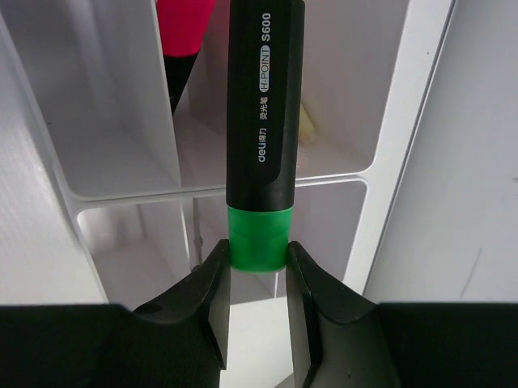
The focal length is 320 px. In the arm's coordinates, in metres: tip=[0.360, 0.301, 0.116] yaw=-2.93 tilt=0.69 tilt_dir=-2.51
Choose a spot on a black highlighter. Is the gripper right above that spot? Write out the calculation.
Black highlighter: pixel (263, 106)
Where the gripper would land: (152, 148)
Error right in the picture ≈ -0.001 m
Error up in the picture ≈ 0.066 m
Picture right, in the arm's axes = (cos(yaw), sin(yaw)) = (cos(-2.93), sin(-2.93)) = (-0.978, -0.210)
Picture up, in the arm's axes = (-sin(yaw), cos(yaw)) = (0.210, -0.978)
Move = error right * picture right + error up * picture up = -0.001 * (-0.978, -0.210) + 0.066 * (0.210, -0.978) = (0.015, -0.064) m
New position = tip + move = (0.360, 0.301) + (0.015, -0.064) = (0.375, 0.237) m
Length of the move = sqrt(0.015^2 + (-0.064)^2) = 0.066 m
Lined up (within 0.02 m)? 0.066 >= 0.02, so no
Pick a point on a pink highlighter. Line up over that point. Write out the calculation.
Pink highlighter: pixel (184, 24)
Where the gripper would land: (152, 148)
Error right in the picture ≈ 0.005 m
Error up in the picture ≈ 0.086 m
Picture right, in the arm's axes = (cos(yaw), sin(yaw)) = (cos(-2.93), sin(-2.93)) = (-0.978, -0.210)
Picture up, in the arm's axes = (-sin(yaw), cos(yaw)) = (0.210, -0.978)
Move = error right * picture right + error up * picture up = 0.005 * (-0.978, -0.210) + 0.086 * (0.210, -0.978) = (0.013, -0.085) m
New position = tip + move = (0.360, 0.301) + (0.013, -0.085) = (0.373, 0.216) m
Length of the move = sqrt(0.013^2 + (-0.085)^2) = 0.086 m
Lined up before moving (within 0.02 m)? 0.086 >= 0.02, so no
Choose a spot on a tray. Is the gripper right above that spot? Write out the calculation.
Tray: pixel (392, 120)
Where the gripper would land: (152, 148)
Error right in the picture ≈ 0.322 m
Error up in the picture ≈ -0.052 m, after correcting for the viewing angle (in raw pixels, the point is above the landing spot)
Picture right, in the arm's axes = (cos(yaw), sin(yaw)) = (cos(-2.93), sin(-2.93)) = (-0.978, -0.210)
Picture up, in the arm's axes = (-sin(yaw), cos(yaw)) = (0.210, -0.978)
Move = error right * picture right + error up * picture up = 0.322 * (-0.978, -0.210) + (-0.052) * (0.210, -0.978) = (-0.326, -0.017) m
New position = tip + move = (0.360, 0.301) + (-0.326, -0.017) = (0.034, 0.284) m
Length of the move = sqrt((-0.326)^2 + (-0.017)^2) = 0.326 m
Lined up (within 0.02 m)? 0.326 >= 0.02, so no
